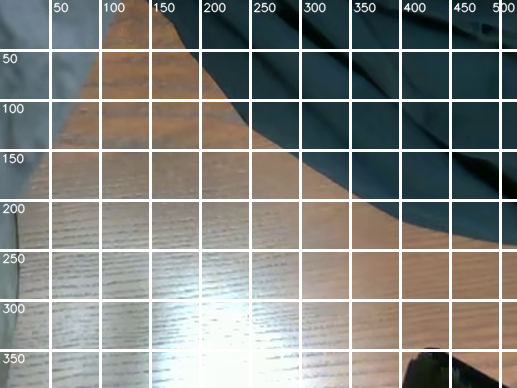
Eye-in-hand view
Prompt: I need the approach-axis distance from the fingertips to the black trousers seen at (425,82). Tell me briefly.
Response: Approx. 0.221 meters.

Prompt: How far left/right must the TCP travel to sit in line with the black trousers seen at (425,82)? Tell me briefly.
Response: Roughly 0.134 meters right for the black trousers seen at (425,82).

